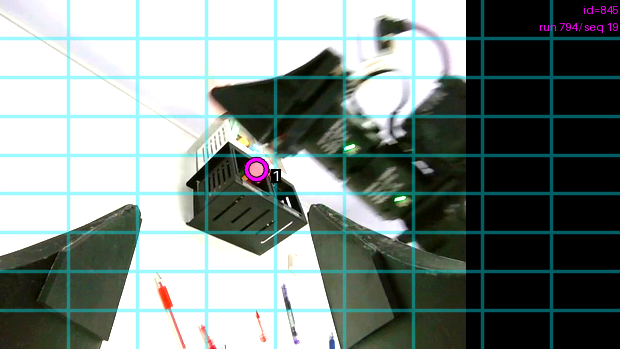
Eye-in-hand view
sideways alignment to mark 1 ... 4.4 cm right
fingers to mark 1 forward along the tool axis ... 24.4 cm
